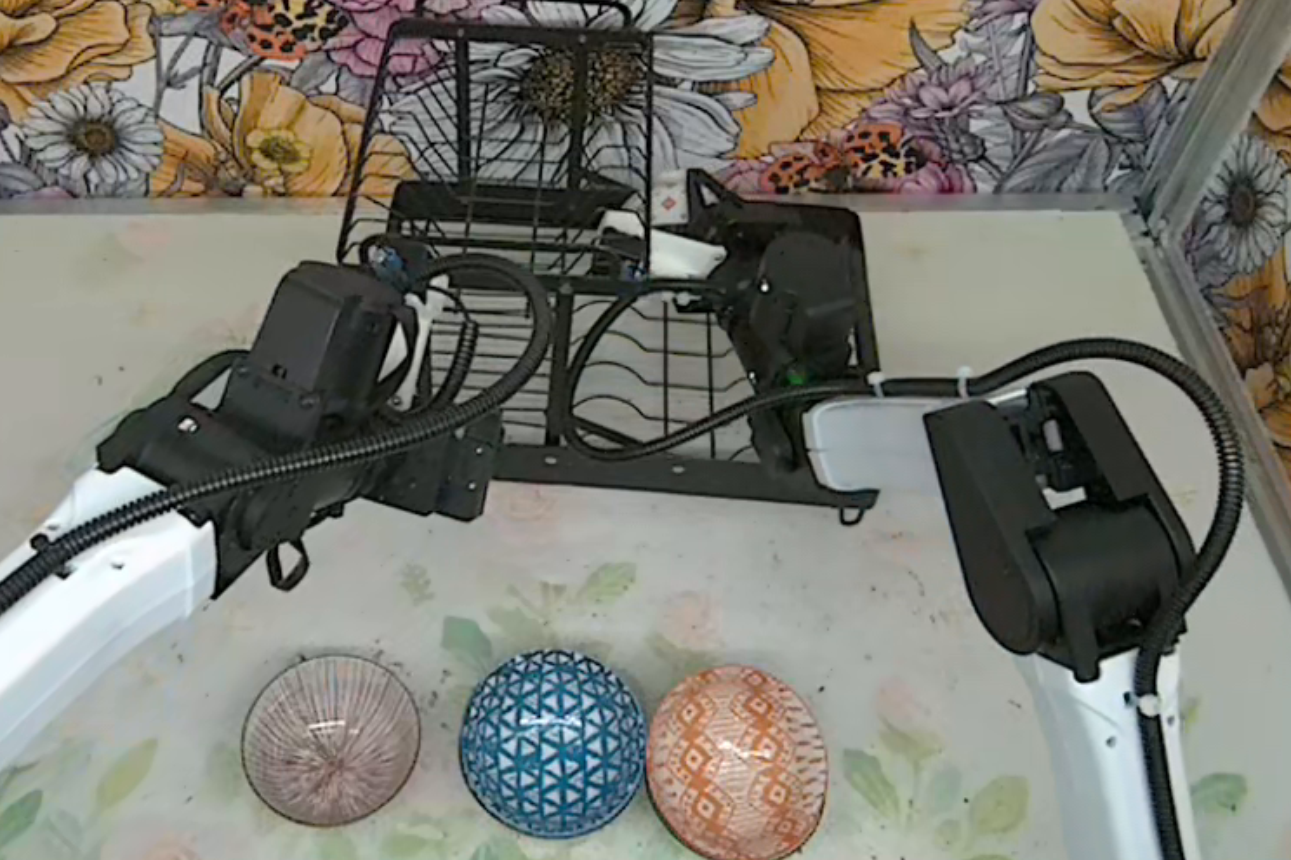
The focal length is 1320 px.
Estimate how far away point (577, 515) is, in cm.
102.9
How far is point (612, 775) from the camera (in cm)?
85.1
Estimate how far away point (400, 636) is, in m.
0.96
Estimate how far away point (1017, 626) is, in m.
0.65
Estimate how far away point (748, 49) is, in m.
1.15
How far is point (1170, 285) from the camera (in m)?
1.24
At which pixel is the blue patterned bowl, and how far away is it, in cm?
(553, 739), 87.4 cm
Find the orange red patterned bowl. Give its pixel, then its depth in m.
(735, 767), 0.865 m
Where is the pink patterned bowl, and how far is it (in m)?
(332, 737), 0.896 m
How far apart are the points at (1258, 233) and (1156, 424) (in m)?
0.20
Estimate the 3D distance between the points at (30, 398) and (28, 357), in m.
0.04
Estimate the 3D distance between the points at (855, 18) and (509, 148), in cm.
32.9
